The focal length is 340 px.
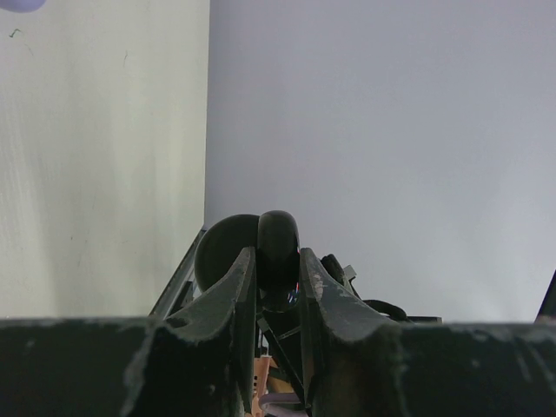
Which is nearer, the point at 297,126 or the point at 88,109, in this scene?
the point at 88,109

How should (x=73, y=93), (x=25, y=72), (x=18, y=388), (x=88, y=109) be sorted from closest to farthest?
1. (x=18, y=388)
2. (x=25, y=72)
3. (x=73, y=93)
4. (x=88, y=109)

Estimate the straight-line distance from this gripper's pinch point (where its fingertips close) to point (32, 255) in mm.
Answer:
166

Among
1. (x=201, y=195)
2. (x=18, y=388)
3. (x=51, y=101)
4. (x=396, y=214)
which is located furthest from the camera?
(x=396, y=214)

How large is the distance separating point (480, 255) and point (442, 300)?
147mm

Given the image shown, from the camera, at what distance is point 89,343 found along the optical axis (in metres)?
0.032

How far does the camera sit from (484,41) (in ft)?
2.239

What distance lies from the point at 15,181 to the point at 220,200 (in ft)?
2.008

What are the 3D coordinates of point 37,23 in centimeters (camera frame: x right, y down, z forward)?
(-14.4, -10.8, 19.7)

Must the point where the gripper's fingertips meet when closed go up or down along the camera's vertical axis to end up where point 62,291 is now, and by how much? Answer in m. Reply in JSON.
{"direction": "down", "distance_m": 0.042}

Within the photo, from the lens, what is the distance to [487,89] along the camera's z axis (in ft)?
2.334

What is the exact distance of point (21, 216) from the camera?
0.197m

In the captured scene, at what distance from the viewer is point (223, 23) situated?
26.77 inches

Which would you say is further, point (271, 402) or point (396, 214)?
point (396, 214)

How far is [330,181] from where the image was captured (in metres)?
0.779

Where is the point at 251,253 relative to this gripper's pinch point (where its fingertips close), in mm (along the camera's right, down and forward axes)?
(-10, -2, -20)

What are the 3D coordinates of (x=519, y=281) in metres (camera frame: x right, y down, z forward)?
(0.602, 0.189, 0.853)

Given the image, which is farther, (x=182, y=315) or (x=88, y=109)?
(x=88, y=109)

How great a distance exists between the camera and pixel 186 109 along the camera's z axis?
530 millimetres

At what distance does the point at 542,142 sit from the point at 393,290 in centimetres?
47.8

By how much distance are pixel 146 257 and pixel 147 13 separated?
27.2 cm

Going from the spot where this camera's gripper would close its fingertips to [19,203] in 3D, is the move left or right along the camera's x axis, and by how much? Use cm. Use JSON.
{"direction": "left", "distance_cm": 15.1}

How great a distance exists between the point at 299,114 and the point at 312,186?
0.164 meters

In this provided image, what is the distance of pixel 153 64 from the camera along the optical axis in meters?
0.377

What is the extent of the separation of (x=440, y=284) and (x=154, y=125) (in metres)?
0.772

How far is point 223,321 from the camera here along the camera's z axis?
71mm

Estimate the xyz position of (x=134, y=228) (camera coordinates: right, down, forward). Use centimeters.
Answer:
(-16.3, 2.2, 36.8)
